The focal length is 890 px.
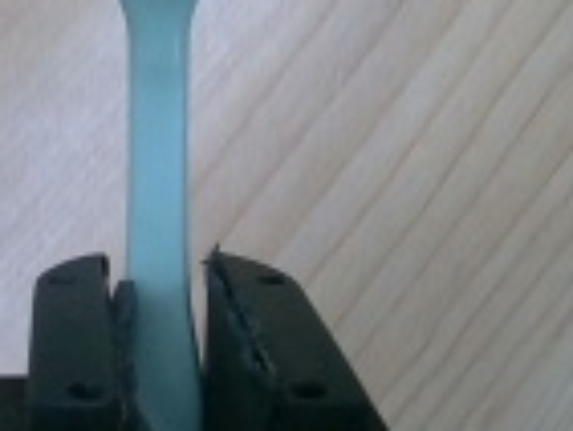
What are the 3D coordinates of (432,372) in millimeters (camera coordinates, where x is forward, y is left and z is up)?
(190, -28, -32)

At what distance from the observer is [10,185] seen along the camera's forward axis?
18.2cm

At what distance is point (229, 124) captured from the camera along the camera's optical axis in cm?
19.1

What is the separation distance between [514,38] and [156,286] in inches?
5.22

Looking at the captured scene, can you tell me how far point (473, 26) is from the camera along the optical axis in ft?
0.660

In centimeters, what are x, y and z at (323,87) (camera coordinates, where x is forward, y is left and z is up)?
(19.5, -0.6, 2.7)

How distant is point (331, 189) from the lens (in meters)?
0.192

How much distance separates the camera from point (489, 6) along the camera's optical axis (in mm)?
202

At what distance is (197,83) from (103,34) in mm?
23

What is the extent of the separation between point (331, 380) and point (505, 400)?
11.9 centimetres

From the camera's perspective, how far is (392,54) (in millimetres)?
198

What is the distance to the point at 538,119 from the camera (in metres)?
0.200

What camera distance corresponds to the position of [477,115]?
0.651 ft

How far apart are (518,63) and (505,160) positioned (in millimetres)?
21

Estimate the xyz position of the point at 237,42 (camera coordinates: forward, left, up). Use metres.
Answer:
(0.194, 0.011, 0.037)

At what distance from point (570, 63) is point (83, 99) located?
0.101 metres

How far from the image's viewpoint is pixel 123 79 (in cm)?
18.9

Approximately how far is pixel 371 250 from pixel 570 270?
40mm
